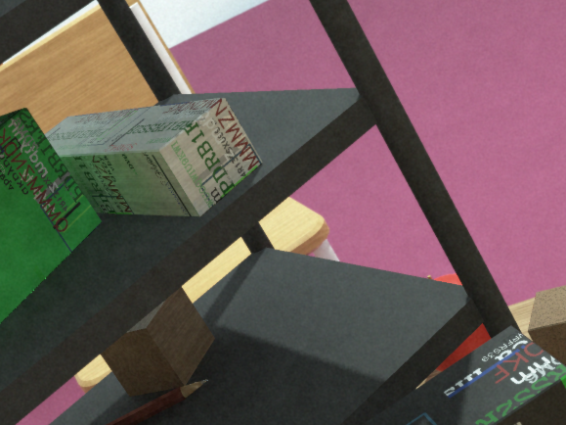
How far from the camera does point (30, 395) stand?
51.2 cm

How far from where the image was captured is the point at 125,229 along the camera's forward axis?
60.6 centimetres

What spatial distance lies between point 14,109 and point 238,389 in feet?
4.325

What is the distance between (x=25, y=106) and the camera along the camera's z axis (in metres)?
1.912

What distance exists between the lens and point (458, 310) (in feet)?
2.101

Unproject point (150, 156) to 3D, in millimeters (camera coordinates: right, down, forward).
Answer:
(-65, -27, 559)

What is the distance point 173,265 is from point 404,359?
0.153 metres

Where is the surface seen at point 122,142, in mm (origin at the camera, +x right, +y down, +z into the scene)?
(-83, -36, 594)

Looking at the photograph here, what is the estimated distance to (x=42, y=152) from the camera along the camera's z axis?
611 mm

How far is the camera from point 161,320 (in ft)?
2.370

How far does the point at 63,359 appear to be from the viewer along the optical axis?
0.519 metres

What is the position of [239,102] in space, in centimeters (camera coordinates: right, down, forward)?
(-2.7, -6.7, 70.1)

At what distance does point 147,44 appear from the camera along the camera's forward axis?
78.6 cm

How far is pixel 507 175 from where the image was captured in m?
2.609

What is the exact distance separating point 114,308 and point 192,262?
45mm
